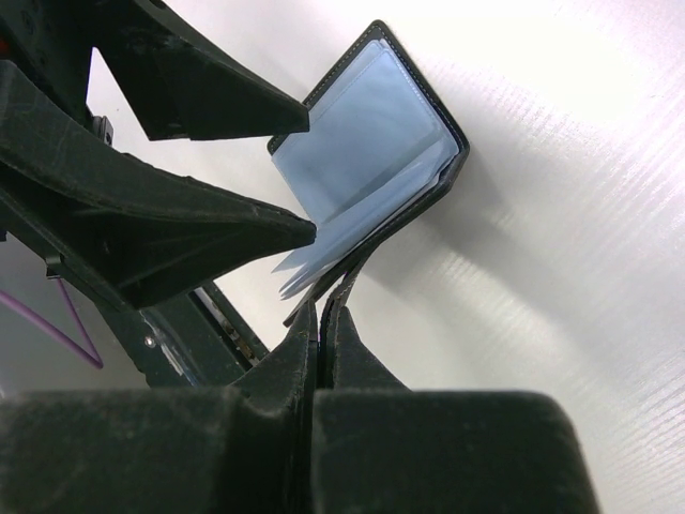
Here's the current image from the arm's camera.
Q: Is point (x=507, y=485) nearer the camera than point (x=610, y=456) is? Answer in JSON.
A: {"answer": true}
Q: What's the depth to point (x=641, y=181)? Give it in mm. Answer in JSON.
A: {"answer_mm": 170}
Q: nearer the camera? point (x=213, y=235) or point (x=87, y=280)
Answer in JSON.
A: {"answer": "point (x=87, y=280)"}
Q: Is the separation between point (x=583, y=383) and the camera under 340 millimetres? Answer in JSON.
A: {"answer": true}
